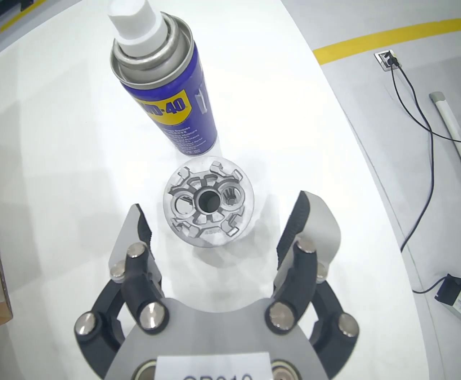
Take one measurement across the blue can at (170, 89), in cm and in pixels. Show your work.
True size ≈ 3.9 cm
Opposite edges: (142, 106), (202, 72)
Size in the image = √((202 − 142)² + (106 − 72)²) = 69 px
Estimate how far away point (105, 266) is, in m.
0.17
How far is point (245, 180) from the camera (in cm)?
11.2
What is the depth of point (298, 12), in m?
0.92
